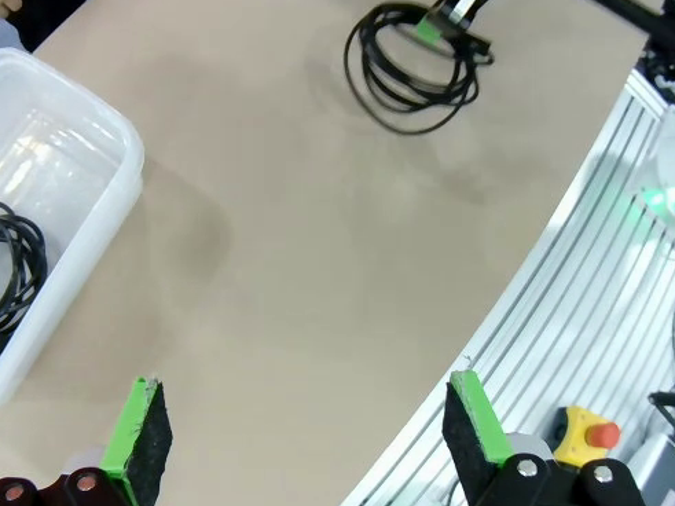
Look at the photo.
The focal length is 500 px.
Give me the depth of the beige tabletop at (322, 237). [centimeters] A rough figure will do.
50
What is the true 3D distance from the spot at pixel (103, 352) to the spot at pixel (485, 356)? [centimeters] A rough figure will do.
49
Farther one, the spot at pixel (485, 356) or the spot at pixel (171, 194)?
spot at pixel (485, 356)
What's the z-distance of the spot at pixel (103, 352) from the camera? [centimeters] A rough figure will do.
45
Less than 90 centimetres between the lens and the spot at pixel (41, 406)? (yes/no)
Yes.
From the camera, how far is the spot at pixel (583, 76)? [centimeters] A rough figure will do.
59
Find the depth of the spot at pixel (140, 200). [centimeters] A rough figure will do.
48
Estimate, in the real 3D scene, the distance from the spot at pixel (140, 200) to the beige tabletop at (322, 237). [centimeters] A rough figure will do.
19
